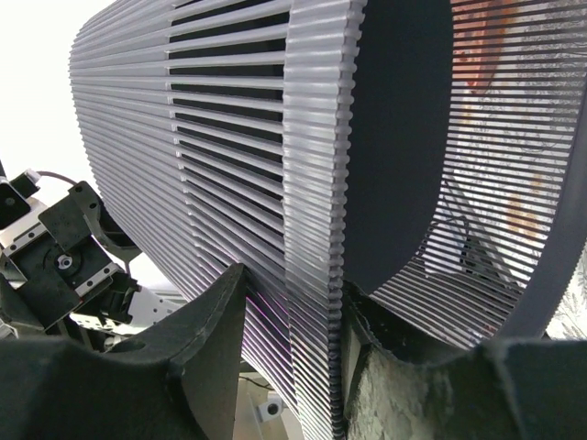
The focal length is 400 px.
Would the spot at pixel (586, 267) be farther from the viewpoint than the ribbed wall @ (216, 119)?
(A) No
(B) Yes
B
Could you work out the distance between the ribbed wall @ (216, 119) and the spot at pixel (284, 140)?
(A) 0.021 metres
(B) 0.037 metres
B
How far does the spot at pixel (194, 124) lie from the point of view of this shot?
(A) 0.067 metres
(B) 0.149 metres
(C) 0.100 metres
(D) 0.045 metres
B
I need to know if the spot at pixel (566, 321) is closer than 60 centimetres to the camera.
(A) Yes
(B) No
A
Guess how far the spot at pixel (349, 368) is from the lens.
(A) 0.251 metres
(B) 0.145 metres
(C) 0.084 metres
C
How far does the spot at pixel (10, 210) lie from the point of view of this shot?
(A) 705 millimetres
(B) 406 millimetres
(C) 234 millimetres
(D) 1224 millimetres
B
